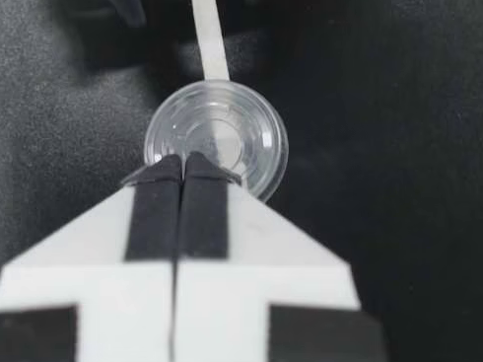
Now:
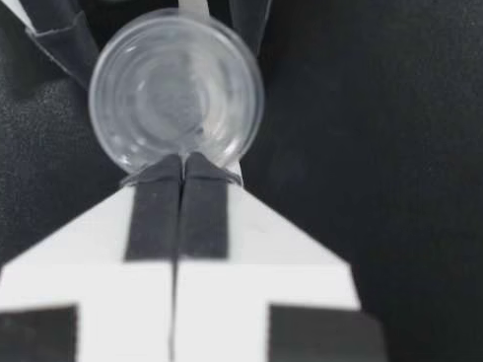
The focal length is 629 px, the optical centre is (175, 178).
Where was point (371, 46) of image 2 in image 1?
[371, 130]
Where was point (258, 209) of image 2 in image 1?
on the gripper
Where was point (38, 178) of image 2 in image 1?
hidden
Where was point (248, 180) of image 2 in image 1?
hidden
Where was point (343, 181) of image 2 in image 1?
[345, 245]
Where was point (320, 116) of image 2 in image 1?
[326, 188]
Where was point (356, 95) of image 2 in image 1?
[357, 171]
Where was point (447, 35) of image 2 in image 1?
[436, 123]
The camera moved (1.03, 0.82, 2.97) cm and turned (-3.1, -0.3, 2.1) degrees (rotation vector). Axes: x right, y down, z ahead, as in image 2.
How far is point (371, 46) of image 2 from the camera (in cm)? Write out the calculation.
In image 1: (371, 130)
Lens distortion: small
Corrected for the turn = (371, 130) rotated by (3.1, 0.3, -2.1) degrees = (373, 88)
Shift in y = 88 - 46 = 42 px
Pixels from centre = 88 - 178 = -90 px
Depth = (focal length * move down - pixels from centre * move ahead) / shift = (629 * 0.82 - (-90) * 2.97) / 42 = (515.78 - (-267.3)) / 42 = 783.08 / 42 = 18.6 cm
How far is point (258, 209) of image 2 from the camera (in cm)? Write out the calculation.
In image 1: it moves with the camera, so can't triangulate
Depth: about 8.8 cm
